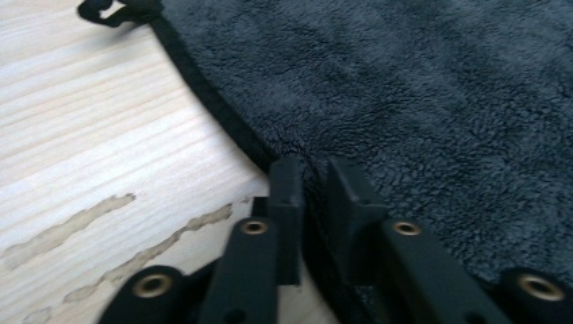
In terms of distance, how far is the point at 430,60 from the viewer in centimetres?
13.9

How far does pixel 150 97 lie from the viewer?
13.2cm

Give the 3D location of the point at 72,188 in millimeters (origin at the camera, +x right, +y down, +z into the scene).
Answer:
(-83, 10, 112)

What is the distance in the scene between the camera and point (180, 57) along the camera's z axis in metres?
0.142

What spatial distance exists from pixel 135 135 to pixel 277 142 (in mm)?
64

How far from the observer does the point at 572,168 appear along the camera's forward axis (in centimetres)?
11.9

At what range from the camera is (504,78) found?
0.466ft

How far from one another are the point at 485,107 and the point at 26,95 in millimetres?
199

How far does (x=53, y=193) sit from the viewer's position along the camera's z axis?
111mm

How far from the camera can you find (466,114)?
0.119 metres

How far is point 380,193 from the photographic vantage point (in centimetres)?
9.6

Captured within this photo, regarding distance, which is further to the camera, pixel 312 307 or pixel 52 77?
pixel 52 77

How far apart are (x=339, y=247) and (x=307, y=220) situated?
0.048 feet

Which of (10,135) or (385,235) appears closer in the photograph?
(385,235)

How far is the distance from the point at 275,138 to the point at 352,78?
47 mm

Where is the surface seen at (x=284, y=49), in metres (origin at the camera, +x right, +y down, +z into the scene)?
(-0.001, -0.053, 0.137)

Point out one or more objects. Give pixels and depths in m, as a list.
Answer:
- towel (438,101): 0.122 m
